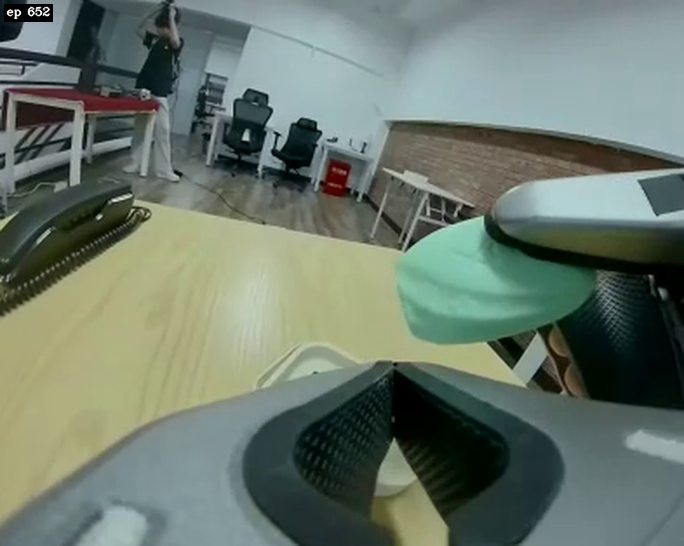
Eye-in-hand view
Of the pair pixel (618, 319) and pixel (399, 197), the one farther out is pixel (399, 197).
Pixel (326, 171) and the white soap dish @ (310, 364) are 4.21m apart.
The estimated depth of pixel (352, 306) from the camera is 0.30m.
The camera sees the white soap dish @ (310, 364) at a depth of 0.20m.
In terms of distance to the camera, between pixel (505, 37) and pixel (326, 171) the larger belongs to pixel (326, 171).
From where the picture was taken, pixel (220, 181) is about 2.95m away.
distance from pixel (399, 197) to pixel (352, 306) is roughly 3.31m
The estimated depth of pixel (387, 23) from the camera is 3.09m.
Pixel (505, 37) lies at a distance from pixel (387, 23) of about 2.68m.
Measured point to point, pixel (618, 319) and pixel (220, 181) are 3.46m apart.
